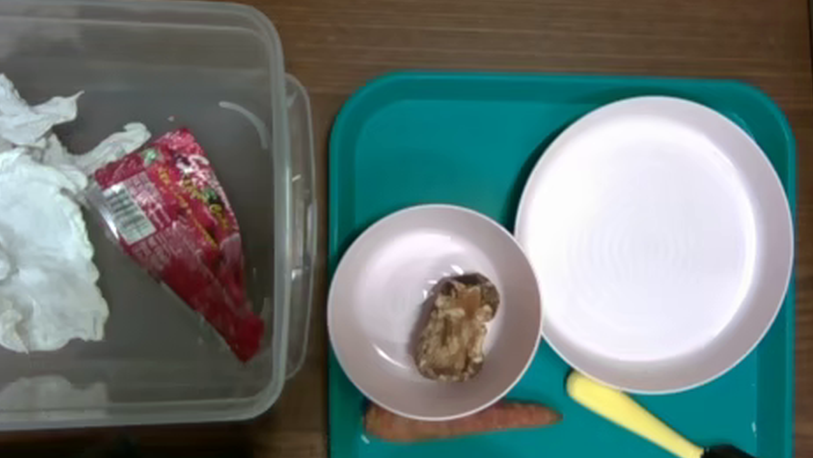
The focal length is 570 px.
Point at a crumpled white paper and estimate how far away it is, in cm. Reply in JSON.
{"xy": [11, 226], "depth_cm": 30.1}
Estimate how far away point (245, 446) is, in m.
0.355
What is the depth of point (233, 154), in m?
0.345
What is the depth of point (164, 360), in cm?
34.0
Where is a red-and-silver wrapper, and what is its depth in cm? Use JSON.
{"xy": [176, 235], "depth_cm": 32.7}
